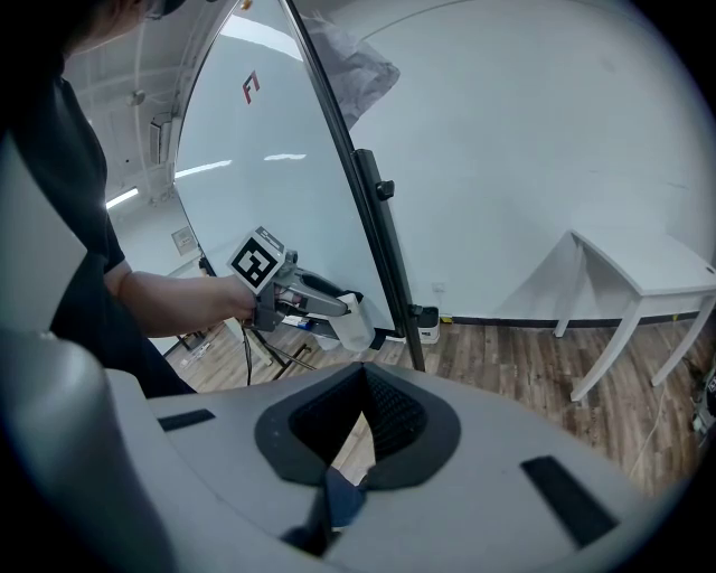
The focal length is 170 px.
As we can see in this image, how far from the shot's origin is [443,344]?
1.236 meters

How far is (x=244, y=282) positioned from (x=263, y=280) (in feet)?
0.099

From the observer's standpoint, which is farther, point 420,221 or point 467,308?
point 467,308

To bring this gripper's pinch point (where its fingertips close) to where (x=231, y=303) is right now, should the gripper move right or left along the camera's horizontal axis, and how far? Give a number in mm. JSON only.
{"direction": "left", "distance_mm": 196}

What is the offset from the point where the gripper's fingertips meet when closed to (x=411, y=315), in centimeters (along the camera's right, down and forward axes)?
(9.8, 0.2, 18.9)

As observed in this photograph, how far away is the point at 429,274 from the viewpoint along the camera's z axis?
122.8 centimetres

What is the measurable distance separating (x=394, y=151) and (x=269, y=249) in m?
1.053

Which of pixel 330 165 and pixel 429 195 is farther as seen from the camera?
pixel 429 195

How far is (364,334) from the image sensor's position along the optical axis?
0.328m

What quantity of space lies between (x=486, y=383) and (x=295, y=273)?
4.157 ft

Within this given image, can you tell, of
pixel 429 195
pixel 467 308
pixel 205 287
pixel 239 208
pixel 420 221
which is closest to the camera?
pixel 205 287

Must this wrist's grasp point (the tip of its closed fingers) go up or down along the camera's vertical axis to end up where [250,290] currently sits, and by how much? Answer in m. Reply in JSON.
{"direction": "up", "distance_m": 0.044}

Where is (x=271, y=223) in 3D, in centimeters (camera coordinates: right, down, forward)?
(-20.5, -14.1, 34.9)

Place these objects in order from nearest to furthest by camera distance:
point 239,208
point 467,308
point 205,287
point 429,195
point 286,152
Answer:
1. point 205,287
2. point 286,152
3. point 239,208
4. point 429,195
5. point 467,308

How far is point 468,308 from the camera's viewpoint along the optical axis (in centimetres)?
121.3

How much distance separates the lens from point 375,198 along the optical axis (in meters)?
0.206

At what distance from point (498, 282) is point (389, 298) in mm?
1135

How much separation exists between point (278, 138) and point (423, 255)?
1.121 metres

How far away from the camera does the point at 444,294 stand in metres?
1.258

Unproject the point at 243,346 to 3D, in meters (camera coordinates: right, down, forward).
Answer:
(-1.743, 0.918, 2.135)

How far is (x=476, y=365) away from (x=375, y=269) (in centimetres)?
120.5

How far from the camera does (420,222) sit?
1045 mm

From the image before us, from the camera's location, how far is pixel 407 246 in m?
1.188

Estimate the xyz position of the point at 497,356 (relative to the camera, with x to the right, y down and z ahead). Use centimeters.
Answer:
(97.1, 51.1, 95.7)

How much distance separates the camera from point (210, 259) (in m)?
0.832

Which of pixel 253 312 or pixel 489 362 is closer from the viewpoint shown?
pixel 253 312

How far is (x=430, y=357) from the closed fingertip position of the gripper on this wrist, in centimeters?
131.0
